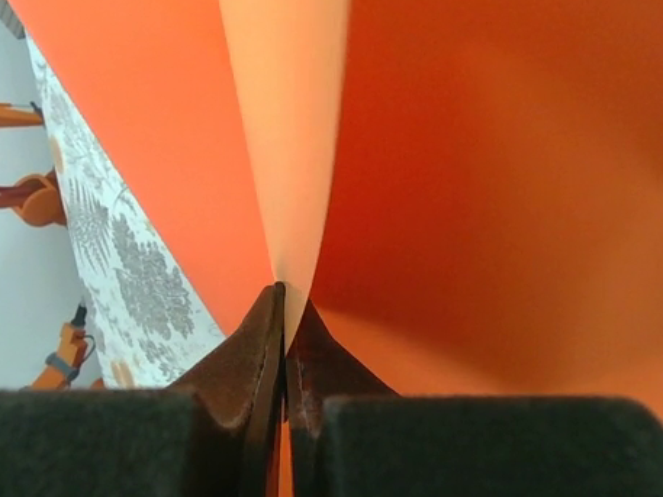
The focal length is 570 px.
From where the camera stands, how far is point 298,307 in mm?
126

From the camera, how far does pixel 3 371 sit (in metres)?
0.652

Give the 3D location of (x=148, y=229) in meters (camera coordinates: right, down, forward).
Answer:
(-0.134, -0.014, 0.411)

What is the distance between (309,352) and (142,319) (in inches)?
16.31

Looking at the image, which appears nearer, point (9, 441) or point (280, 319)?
point (9, 441)

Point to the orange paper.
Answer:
[507,115]

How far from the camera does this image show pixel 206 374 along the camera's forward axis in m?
0.088

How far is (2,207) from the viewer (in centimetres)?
61.8

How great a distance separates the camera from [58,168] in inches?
22.25

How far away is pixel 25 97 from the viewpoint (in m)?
0.611

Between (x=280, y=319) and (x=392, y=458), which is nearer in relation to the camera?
(x=392, y=458)

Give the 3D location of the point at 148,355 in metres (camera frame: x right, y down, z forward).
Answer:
(-0.161, 0.094, 0.495)

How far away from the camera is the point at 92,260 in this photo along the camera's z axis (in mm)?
557

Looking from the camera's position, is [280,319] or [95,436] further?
[280,319]

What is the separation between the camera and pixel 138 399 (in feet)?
0.112

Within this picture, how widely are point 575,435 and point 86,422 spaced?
29mm

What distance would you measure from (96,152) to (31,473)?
1.554 ft

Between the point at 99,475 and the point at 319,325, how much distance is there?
0.280ft
